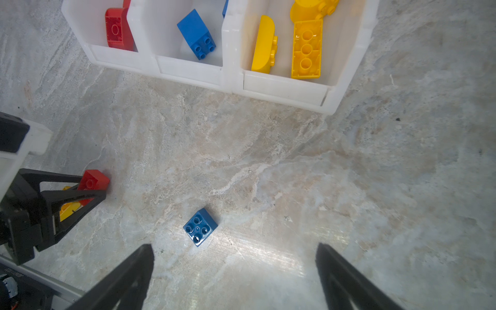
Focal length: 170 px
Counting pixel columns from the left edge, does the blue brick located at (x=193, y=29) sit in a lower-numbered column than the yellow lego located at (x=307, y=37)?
Yes.
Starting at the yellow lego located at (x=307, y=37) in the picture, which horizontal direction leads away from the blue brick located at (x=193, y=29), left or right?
Right.
